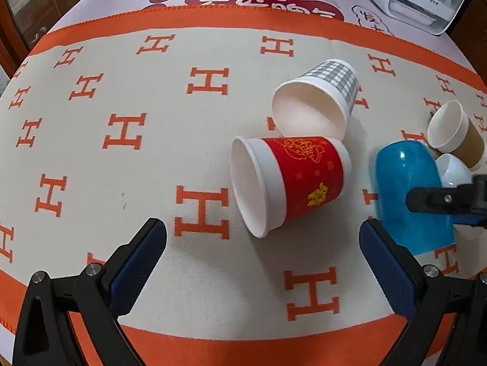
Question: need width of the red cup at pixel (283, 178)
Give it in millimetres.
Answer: around 56 millimetres

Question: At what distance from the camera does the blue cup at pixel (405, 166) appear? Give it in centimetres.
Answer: around 17.6 centimetres

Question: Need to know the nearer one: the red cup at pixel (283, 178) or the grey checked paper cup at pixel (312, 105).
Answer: the red cup

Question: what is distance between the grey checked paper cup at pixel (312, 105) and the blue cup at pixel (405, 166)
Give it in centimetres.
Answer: around 10.1 centimetres

